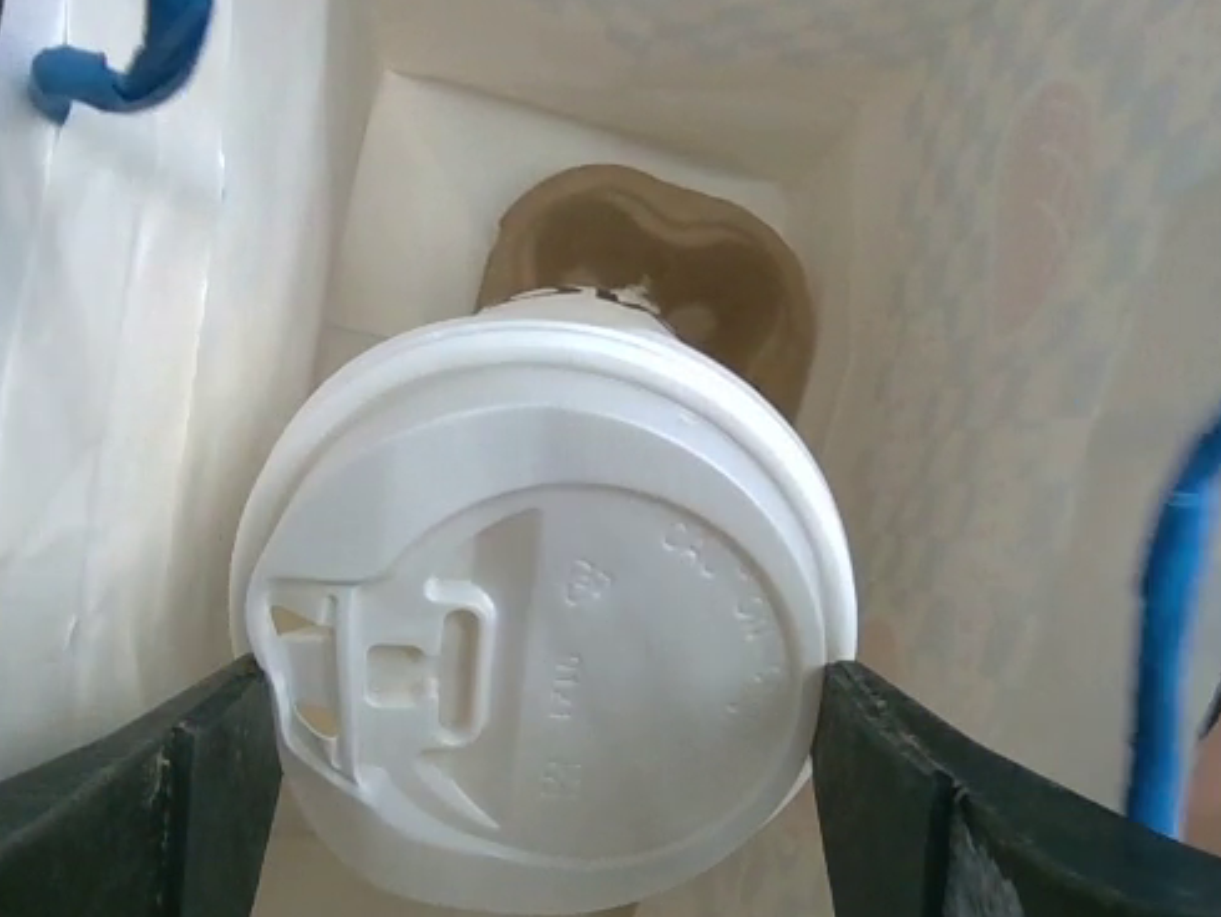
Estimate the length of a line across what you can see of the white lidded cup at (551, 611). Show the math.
Actual size: about 8.6 cm
Edge pixels: (459, 319), (642, 899)
Size in the image = sqrt((642 - 459)^2 + (899 - 319)^2) = 608 px
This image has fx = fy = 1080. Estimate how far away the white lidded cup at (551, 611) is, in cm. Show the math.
Depth = focal length * actual size / size in the image = 1080 * 8.6 / 608 = 15.3 cm
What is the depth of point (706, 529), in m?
0.135
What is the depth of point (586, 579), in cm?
13.8
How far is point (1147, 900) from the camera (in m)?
0.063
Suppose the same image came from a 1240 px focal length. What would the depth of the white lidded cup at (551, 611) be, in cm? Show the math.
Depth = focal length * actual size / size in the image = 1240 * 8.6 / 608 = 17.5 cm
